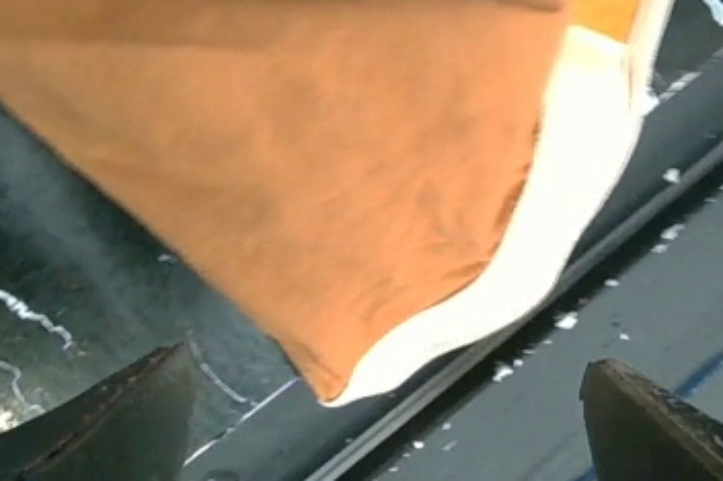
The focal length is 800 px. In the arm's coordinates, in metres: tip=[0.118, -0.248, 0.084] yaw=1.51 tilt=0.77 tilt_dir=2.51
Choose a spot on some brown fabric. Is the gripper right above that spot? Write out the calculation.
Brown fabric: pixel (173, 42)
Spot straight below the gripper: (297, 299)
Error right in the picture ≈ -0.029 m
Error up in the picture ≈ 0.058 m
Picture right, in the arm's axes = (cos(yaw), sin(yaw)) = (cos(1.51), sin(1.51)) = (0.061, 0.998)
Picture up, in the arm's axes = (-sin(yaw), cos(yaw)) = (-0.998, 0.061)
Move = error right × picture right + error up × picture up = -0.029 × (0.061, 0.998) + 0.058 × (-0.998, 0.061) = (-0.060, -0.025) m
New position = tip + move = (0.118, -0.248) + (-0.060, -0.025) = (0.058, -0.273) m
Distance to move = √((-0.060)² + (-0.025)²) = 0.065 m
Lined up (within 0.02 m)? 0.065 ≥ 0.02, so no
